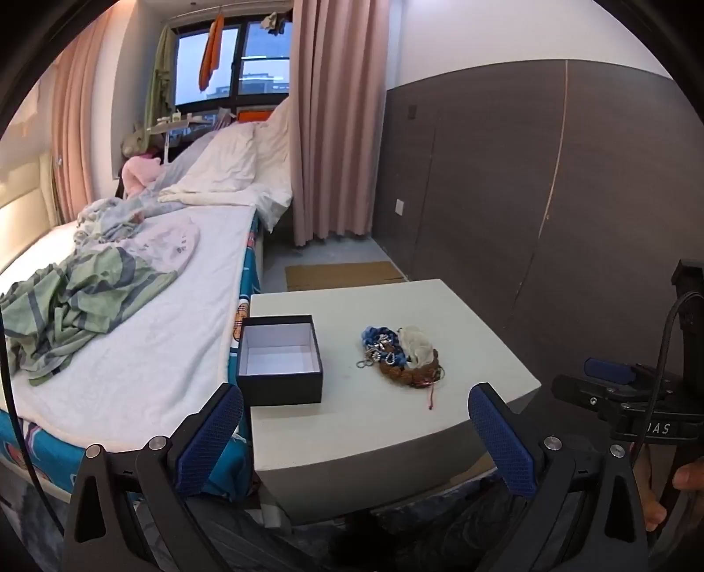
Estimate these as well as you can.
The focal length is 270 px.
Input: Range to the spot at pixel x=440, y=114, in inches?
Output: 40 inches
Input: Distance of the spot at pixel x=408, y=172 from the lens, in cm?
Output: 142 centimetres
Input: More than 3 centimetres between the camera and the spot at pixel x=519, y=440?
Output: yes
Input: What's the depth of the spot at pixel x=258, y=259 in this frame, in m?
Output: 1.09 metres
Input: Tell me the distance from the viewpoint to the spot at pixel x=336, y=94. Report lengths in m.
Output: 1.32 metres
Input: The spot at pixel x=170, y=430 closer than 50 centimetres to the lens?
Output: yes
